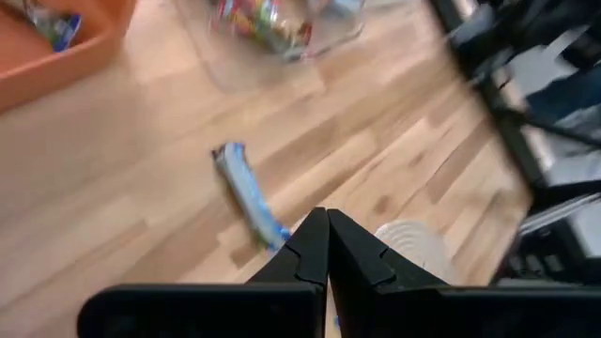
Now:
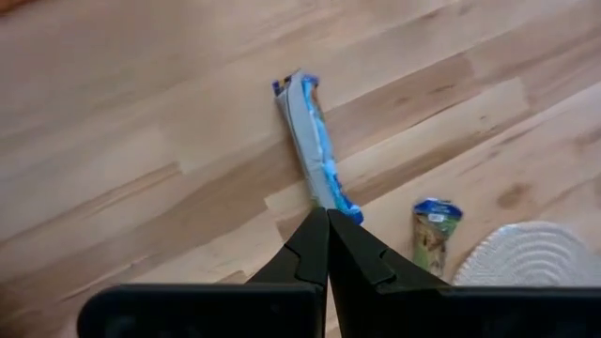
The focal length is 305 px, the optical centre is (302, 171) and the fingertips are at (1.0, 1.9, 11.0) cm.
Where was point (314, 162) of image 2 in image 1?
[251, 201]
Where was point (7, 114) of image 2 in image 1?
out of view
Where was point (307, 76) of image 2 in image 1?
[237, 143]
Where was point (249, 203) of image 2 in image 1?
[206, 241]
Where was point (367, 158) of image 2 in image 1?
[286, 193]
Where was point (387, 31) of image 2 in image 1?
[281, 109]
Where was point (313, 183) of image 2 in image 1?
[253, 217]
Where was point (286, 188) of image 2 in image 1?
[231, 226]
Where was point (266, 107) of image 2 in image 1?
[207, 169]
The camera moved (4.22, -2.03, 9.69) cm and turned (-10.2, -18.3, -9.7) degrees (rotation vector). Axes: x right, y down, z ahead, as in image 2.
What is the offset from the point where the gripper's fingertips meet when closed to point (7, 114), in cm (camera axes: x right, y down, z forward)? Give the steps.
In image 1: out of view, so can't triangulate
Depth by eye ≈ 20.4 cm
Right of the camera ≈ -20.0 cm
Down from the camera ≈ -3.9 cm
From the fingertips = (right, down, depth) - fingertips = (-20.0, -3.9, 20.4) - (1.0, 1.9, 11.0) = (-21.0, -5.8, 9.4) cm
Is that point where the fingertips would close? no
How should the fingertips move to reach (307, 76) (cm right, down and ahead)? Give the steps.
In image 1: (237, 143)
Lens distortion: small
Corrected for the turn = (237, 143) rotated by (10.2, 18.3, 9.7) degrees = (345, 85)
Parallax in x = 345 - 307 = 38 px
Pixels from centre = 345 - 302 = 43 px
Depth = (focal length × move right - pixels from centre × move ahead) / parallax = (305 × 4.22 - 43 × 9.69) / 38 = (1287.1 - 416.67) / 38 = 870.43 / 38 = 22.9 cm
Right of the camera = (x - centre x) × depth / focal length = (307 - 302) × 22.9 / 305 = 0.4 cm
Down from the camera = (y - centre y) × depth / focal length = (76 - 171) × 22.9 / 305 = -7.1 cm
From the fingertips = (right, down, depth) - fingertips = (0.4, -7.1, 22.9) - (1.0, 1.9, 11.0) = (-0.6, -9.0, 11.9) cm
Is that point where the fingertips would close? no
